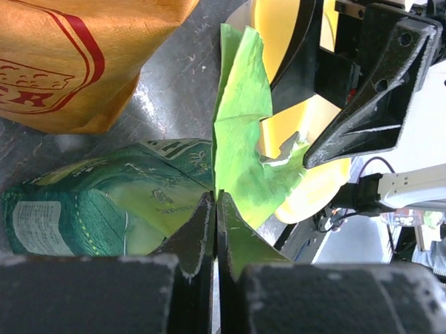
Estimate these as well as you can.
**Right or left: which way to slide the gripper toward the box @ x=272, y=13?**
right

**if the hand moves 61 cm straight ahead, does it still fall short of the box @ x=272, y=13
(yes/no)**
no

